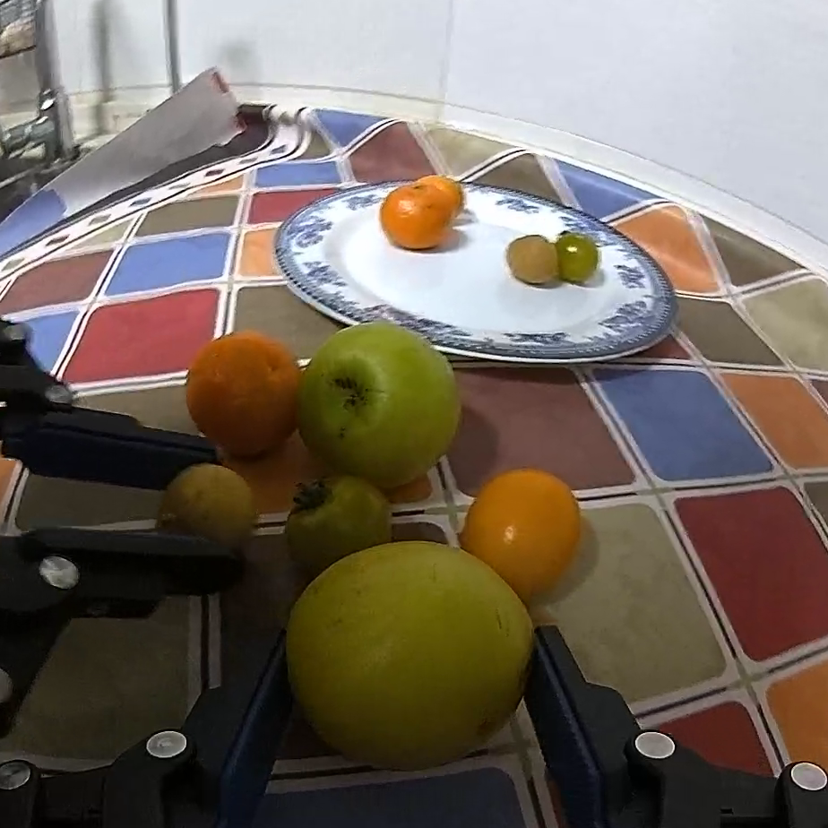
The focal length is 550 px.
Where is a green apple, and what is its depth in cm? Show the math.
Position in the image: (379, 404)
Endpoints: (302, 374), (455, 431)
Span in the image = sqrt((455 - 302)^2 + (431 - 374)^2) = 163 px
True span: about 4.8 cm
Distance from the camera = focal length * true span / span in the image = 550 * 4.8 / 163 = 16.2 cm
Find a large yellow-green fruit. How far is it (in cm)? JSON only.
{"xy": [409, 642], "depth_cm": 9.2}
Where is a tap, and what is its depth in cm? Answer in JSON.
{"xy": [50, 129], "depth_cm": 46.7}
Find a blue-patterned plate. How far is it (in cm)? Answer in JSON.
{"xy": [458, 295], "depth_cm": 26.0}
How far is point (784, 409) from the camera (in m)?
0.235
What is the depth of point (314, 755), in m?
0.123
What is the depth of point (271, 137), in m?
0.433
